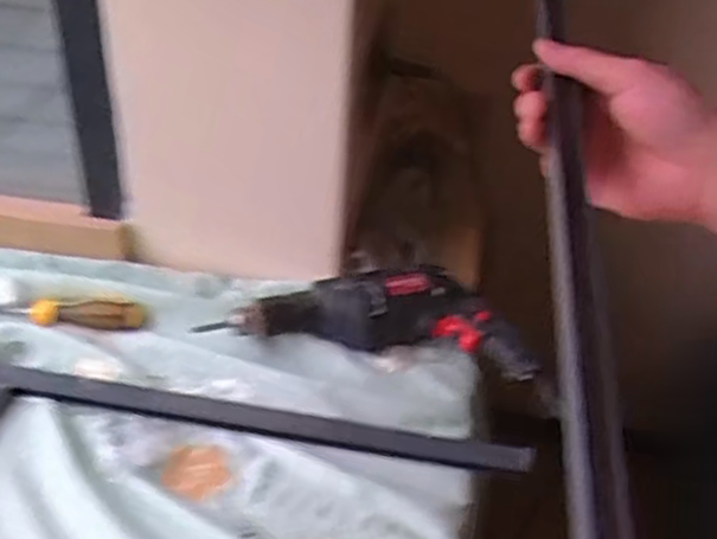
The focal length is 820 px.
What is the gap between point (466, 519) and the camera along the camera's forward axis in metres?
0.73

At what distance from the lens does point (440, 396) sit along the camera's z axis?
82.7 cm

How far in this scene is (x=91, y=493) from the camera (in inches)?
27.63

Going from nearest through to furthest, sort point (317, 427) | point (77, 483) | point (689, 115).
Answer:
point (689, 115), point (77, 483), point (317, 427)

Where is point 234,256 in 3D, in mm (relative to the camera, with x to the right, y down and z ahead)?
(-139, -15, 927)

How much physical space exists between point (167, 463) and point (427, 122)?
0.73 metres

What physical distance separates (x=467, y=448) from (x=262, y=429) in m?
0.19

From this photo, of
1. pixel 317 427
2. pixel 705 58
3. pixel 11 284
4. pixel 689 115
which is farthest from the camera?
pixel 705 58

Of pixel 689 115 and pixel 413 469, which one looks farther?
pixel 413 469

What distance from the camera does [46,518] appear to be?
686 mm

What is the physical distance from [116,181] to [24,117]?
0.12 m

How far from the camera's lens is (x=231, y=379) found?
81.7 cm

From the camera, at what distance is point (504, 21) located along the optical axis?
1.03 m

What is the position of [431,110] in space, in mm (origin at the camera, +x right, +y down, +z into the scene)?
(113, -244, 1247)

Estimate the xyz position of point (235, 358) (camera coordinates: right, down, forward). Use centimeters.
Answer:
(-12.3, 8.9, 83.2)

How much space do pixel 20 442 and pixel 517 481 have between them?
0.45 m

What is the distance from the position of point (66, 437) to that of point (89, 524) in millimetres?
95

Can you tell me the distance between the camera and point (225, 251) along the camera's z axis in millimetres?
925

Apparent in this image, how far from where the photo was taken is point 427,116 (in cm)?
126.2

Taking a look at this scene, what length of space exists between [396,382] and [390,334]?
2.11 inches

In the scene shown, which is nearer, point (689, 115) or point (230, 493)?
point (689, 115)

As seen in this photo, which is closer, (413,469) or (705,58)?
(413,469)

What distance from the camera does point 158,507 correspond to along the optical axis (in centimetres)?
69.2
